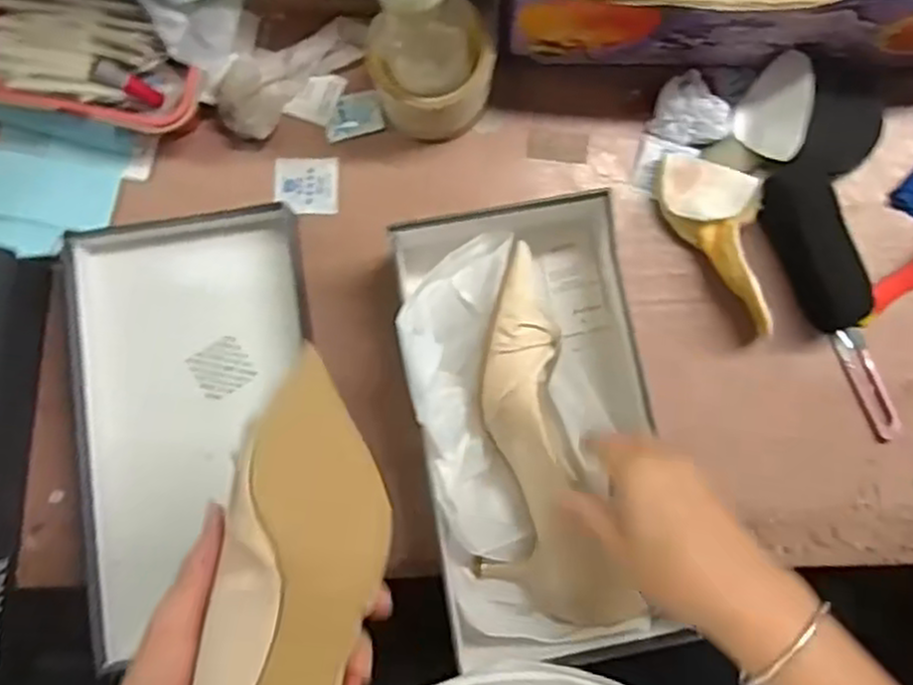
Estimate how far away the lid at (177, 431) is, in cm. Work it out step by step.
Edge pixels: (88, 232), (124, 668)
True size ≈ 32.1 cm
Apparent size = √((124 - 88)² + (668 - 232)²) = 437 px
Focal length ≈ 770 px
Distance = focal length × true size / apparent size = 770 × 32.1 / 437 = 56.6 cm
